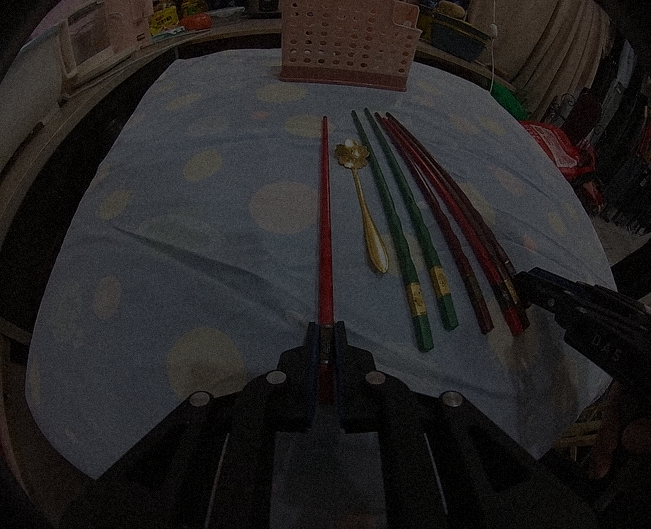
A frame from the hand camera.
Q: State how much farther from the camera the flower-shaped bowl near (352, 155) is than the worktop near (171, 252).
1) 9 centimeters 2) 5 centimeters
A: 2) 5 centimeters
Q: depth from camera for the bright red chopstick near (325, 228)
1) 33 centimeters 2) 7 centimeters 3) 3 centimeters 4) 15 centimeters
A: 4) 15 centimeters
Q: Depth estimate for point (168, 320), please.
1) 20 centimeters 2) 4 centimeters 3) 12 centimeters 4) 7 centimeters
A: 3) 12 centimeters
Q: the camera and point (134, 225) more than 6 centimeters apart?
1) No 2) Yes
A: 2) Yes
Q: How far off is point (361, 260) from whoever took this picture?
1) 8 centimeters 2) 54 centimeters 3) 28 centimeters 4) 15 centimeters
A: 4) 15 centimeters
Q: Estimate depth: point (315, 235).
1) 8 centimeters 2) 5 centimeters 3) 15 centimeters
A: 3) 15 centimeters
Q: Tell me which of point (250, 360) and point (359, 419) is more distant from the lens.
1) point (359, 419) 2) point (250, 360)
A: 2) point (250, 360)
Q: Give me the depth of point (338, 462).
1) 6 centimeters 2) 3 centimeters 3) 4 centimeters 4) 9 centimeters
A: 4) 9 centimeters
